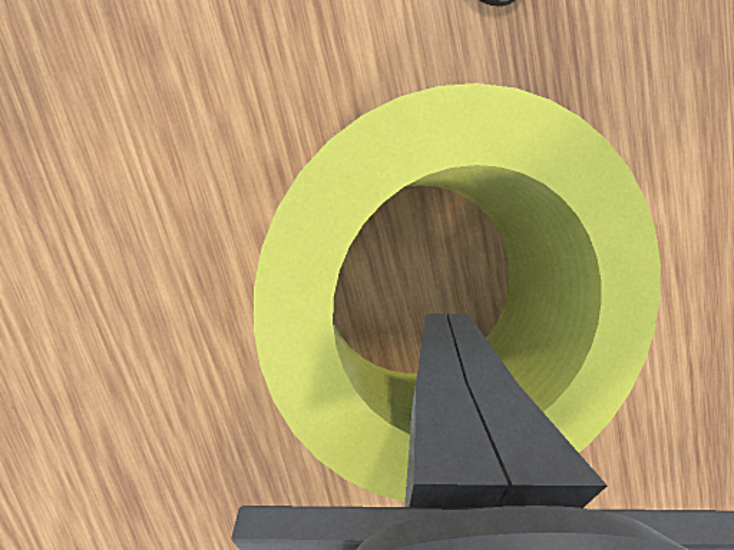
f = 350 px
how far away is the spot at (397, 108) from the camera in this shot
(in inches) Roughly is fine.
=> 3 in.
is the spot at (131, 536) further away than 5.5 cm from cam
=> Yes.
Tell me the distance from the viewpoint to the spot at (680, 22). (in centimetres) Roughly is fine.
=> 14 cm.
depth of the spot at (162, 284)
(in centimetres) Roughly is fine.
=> 13 cm.
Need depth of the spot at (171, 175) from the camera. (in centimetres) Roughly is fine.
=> 12 cm.
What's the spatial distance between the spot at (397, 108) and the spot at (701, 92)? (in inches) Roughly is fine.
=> 6 in.
